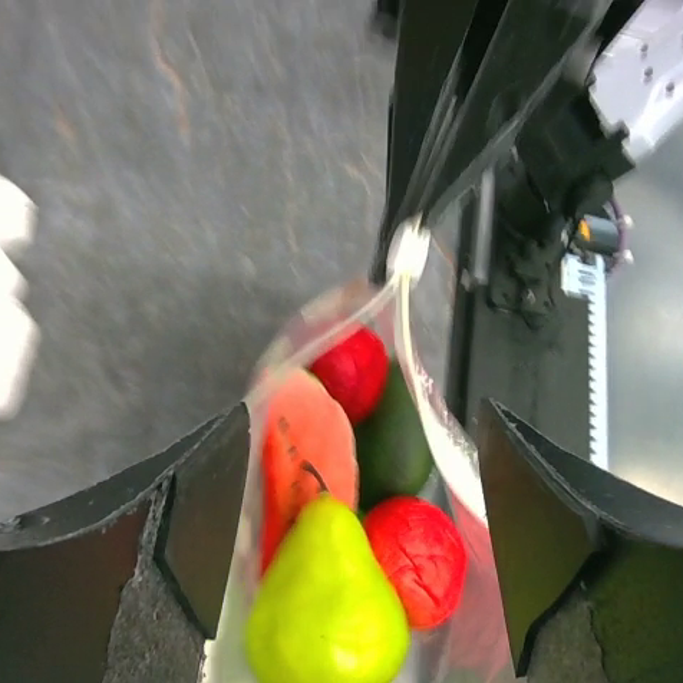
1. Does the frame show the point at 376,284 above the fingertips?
yes
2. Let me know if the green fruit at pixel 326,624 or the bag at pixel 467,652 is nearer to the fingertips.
green fruit
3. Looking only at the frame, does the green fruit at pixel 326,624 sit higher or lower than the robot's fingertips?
lower
